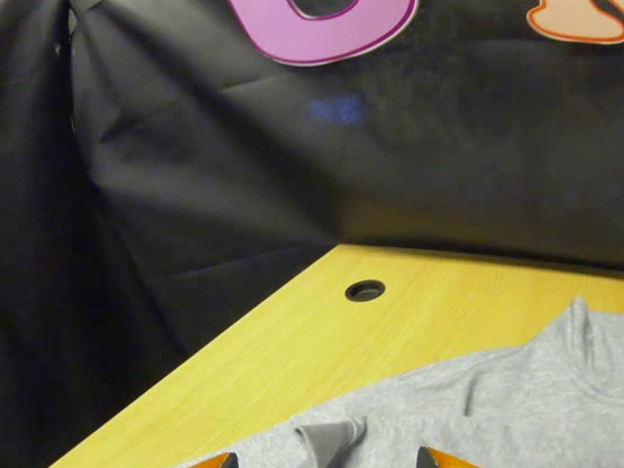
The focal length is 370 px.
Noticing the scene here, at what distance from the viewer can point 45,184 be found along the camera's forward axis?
60.4 cm

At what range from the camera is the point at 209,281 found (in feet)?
2.313

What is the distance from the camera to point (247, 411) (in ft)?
1.040

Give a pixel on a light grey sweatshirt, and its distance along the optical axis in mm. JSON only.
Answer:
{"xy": [559, 432], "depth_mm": 185}

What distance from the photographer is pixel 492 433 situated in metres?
0.207

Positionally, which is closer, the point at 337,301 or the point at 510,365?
the point at 510,365

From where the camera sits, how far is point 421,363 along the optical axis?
1.071 feet

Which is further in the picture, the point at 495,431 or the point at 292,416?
the point at 292,416

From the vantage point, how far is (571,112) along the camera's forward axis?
0.313 meters

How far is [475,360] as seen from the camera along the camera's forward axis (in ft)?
0.963

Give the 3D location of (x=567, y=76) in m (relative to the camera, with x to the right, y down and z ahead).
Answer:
(0.274, -0.224, 0.295)

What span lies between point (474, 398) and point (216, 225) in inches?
21.11

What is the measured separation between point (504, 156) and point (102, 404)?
91.4 centimetres

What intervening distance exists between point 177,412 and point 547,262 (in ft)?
1.752

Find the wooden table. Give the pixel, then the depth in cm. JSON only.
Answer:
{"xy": [323, 343], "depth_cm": 40.6}

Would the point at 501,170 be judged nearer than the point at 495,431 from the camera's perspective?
No

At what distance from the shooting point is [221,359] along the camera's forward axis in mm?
427

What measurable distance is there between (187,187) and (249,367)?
1.333 feet

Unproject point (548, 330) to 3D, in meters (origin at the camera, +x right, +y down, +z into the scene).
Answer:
(0.242, 0.099, 0.300)
